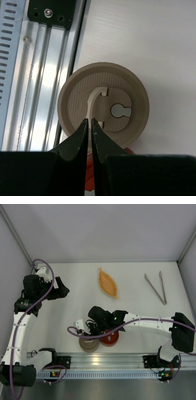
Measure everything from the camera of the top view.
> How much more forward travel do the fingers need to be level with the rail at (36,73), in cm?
11.9cm.
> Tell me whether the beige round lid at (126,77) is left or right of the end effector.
Right.
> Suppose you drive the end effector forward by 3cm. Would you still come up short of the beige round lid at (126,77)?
Yes.
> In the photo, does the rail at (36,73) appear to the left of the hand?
Yes.
